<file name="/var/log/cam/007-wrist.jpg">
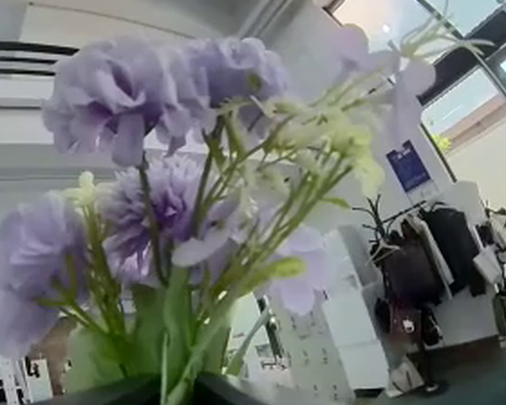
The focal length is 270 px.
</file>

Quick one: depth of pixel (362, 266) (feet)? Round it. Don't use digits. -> ten feet
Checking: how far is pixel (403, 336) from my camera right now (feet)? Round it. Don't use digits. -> seven feet
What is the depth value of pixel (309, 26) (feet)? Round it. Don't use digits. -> twelve feet
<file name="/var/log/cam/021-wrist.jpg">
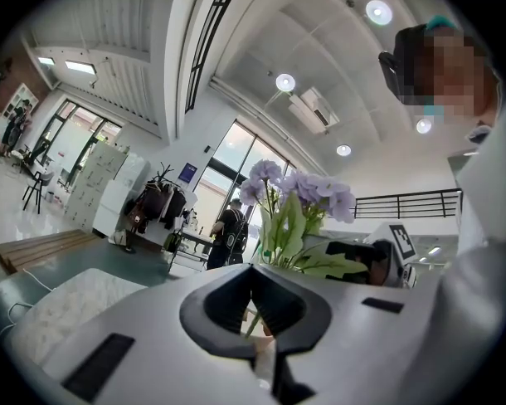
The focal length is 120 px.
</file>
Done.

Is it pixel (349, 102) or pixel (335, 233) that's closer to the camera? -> pixel (349, 102)
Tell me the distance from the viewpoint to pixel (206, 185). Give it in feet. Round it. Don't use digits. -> eleven feet
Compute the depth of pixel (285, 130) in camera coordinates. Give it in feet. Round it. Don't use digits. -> thirteen feet
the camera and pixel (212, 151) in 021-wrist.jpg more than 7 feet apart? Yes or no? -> yes
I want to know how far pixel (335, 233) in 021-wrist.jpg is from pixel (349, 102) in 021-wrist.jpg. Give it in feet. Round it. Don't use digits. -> sixteen feet
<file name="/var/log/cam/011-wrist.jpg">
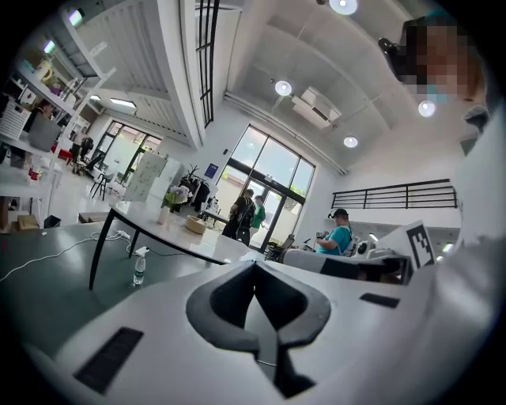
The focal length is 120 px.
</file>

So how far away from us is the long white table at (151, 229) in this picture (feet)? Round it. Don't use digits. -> two feet
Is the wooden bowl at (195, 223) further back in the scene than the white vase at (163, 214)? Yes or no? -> yes
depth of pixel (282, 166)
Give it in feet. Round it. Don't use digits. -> sixteen feet
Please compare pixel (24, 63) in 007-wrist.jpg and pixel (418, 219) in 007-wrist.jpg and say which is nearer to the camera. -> pixel (24, 63) in 007-wrist.jpg
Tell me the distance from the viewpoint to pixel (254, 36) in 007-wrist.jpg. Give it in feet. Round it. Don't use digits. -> thirteen feet
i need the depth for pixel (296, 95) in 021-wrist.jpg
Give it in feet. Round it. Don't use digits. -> ten feet
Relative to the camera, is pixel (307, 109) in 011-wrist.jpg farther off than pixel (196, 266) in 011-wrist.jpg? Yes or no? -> yes
